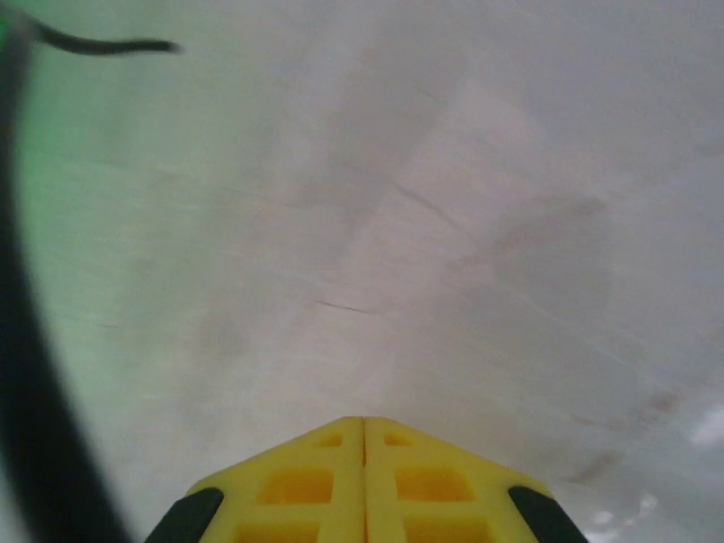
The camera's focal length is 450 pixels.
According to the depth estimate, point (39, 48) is 6.1 inches from the camera.
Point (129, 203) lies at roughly 5.7 inches from the camera.
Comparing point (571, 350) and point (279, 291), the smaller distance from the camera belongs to point (571, 350).
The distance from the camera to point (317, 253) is 4.8 inches.
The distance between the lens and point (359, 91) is 4.5 inches.
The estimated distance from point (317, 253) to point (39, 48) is 5.1 inches.
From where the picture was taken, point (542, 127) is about 4.0 inches away.
